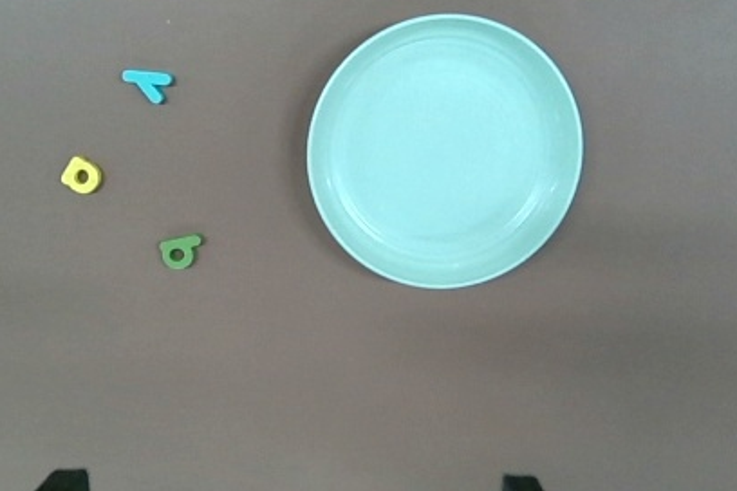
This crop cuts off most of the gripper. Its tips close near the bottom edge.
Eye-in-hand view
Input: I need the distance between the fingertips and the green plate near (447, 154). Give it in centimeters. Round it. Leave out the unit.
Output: 39
